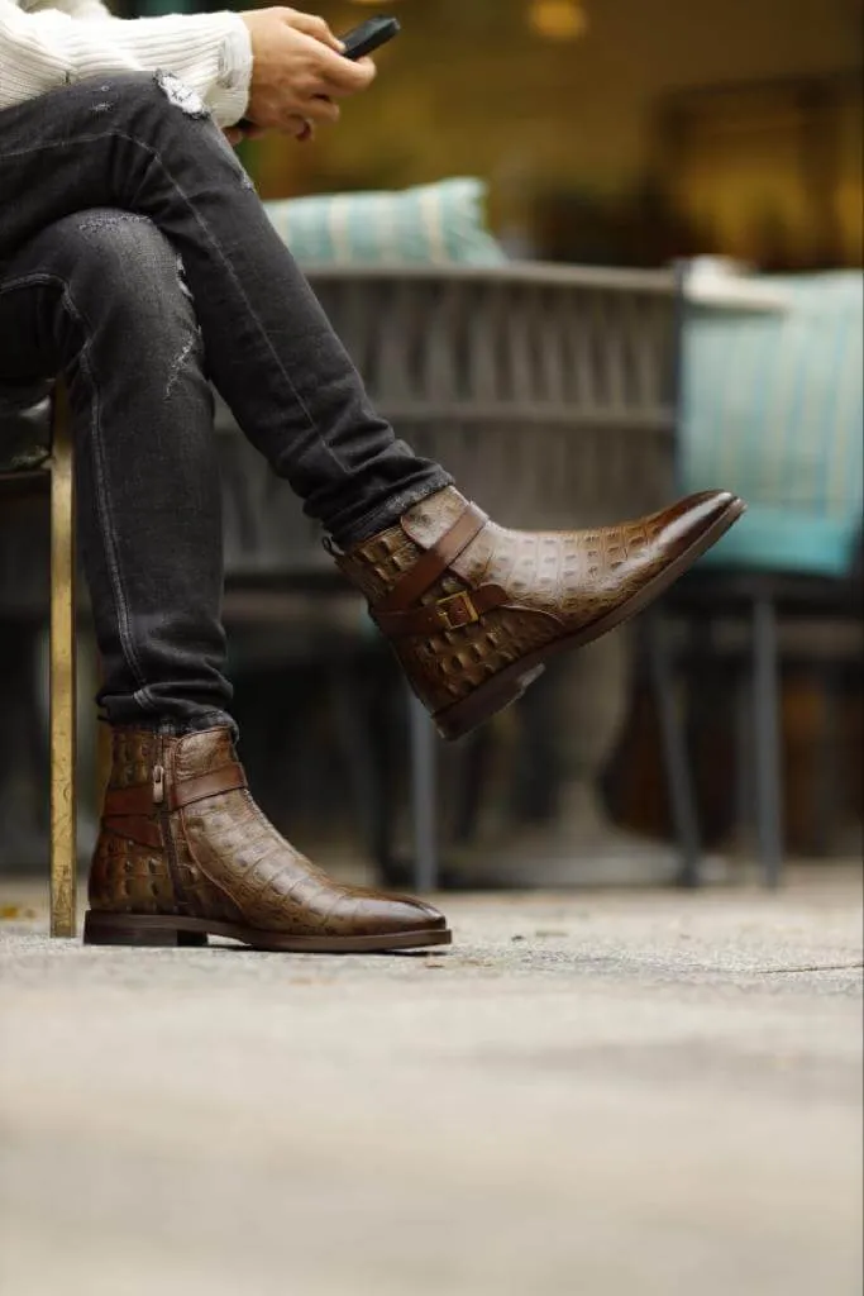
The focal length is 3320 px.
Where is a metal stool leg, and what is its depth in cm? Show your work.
Location: (62, 680)
Opposite edges: (58, 395), (66, 935)
Apparent size = sqrt((66 - 58)^2 + (935 - 395)^2) = 540 px
Real size: about 48.4 cm
Depth = focal length * real size / apparent size = 3320 * 48.4 / 540 = 297.6 cm
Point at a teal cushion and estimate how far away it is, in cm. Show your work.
Location: (391, 225)
Opposite edges: (275, 225), (485, 225)
Apparent size = 485 - 275 = 210 px
Real size: about 27.5 cm
Depth = focal length * real size / apparent size = 3320 * 27.5 / 210 = 434.8 cm
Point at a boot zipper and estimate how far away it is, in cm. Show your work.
Location: (166, 827)
Opposite edges: (160, 739), (180, 911)
Apparent size = sqrt((180 - 160)^2 + (911 - 739)^2) = 173 px
Real size: about 14.0 cm
Depth = focal length * real size / apparent size = 3320 * 14.0 / 173 = 268.7 cm
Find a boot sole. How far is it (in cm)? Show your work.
Location: (246, 935)
Opposite edges: (85, 928), (449, 943)
Apparent size = sqrt((449 - 85)^2 + (943 - 928)^2) = 364 px
Real size: about 29.6 cm
Depth = focal length * real size / apparent size = 3320 * 29.6 / 364 = 270.0 cm
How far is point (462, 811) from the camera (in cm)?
522.4
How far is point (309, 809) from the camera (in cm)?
565.7
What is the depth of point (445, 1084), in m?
2.054
